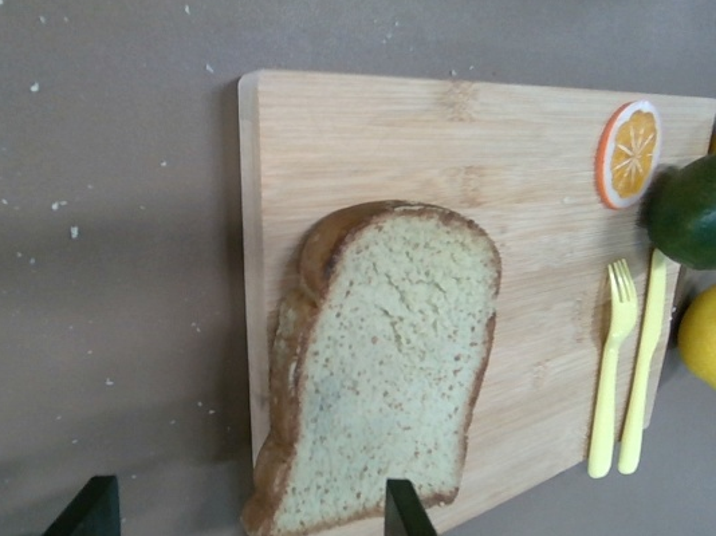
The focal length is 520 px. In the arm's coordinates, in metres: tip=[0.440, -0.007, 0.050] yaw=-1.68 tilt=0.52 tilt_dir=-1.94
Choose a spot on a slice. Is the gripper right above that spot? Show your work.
Slice: pixel (630, 141)
Spot straight below the gripper: (192, 423)
Offset right in the image: about 0.249 m
Offset up in the image: about 0.117 m
Image right, in the arm's axes = (cos(yaw), sin(yaw)) = (cos(-1.68), sin(-1.68)) = (-0.109, -0.994)
Image up, in the arm's axes = (-sin(yaw), cos(yaw)) = (0.994, -0.109)
Move = offset right * image right + offset up * image up = 0.249 * (-0.109, -0.994) + 0.117 * (0.994, -0.109) = (0.089, -0.260) m
New position = tip + move = (0.440, -0.007) + (0.089, -0.260) = (0.529, -0.267) m
Distance to move = sqrt(0.089^2 + (-0.260)^2) = 0.275 m
Lined up (within 0.02 m)? 0.275 >= 0.02, so no
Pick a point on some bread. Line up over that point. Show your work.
Bread: pixel (384, 342)
Spot straight below the gripper: (192, 423)
Offset right in the image: about 0.071 m
Offset up in the image: about 0.033 m
Image right, in the arm's axes = (cos(yaw), sin(yaw)) = (cos(-1.68), sin(-1.68)) = (-0.109, -0.994)
Image up, in the arm's axes = (-sin(yaw), cos(yaw)) = (0.994, -0.109)
Move = offset right * image right + offset up * image up = 0.071 * (-0.109, -0.994) + 0.033 * (0.994, -0.109) = (0.025, -0.074) m
New position = tip + move = (0.440, -0.007) + (0.025, -0.074) = (0.465, -0.081) m
Distance to move = sqrt(0.025^2 + (-0.074)^2) = 0.078 m
Lined up already (within 0.02 m)? 0.078 >= 0.02, so no
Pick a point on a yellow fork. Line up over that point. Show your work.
Yellow fork: pixel (625, 302)
Spot straight below the gripper: (192, 423)
Offset right in the image: about 0.263 m
Offset up in the image: about 0.025 m
Image right, in the arm's axes = (cos(yaw), sin(yaw)) = (cos(-1.68), sin(-1.68)) = (-0.109, -0.994)
Image up, in the arm's axes = (-sin(yaw), cos(yaw)) = (0.994, -0.109)
Move = offset right * image right + offset up * image up = 0.263 * (-0.109, -0.994) + 0.025 * (0.994, -0.109) = (-0.004, -0.264) m
New position = tip + move = (0.440, -0.007) + (-0.004, -0.264) = (0.436, -0.271) m
Distance to move = sqrt((-0.004)^2 + (-0.264)^2) = 0.264 m
Lined up already (within 0.02 m)? 0.264 >= 0.02, so no
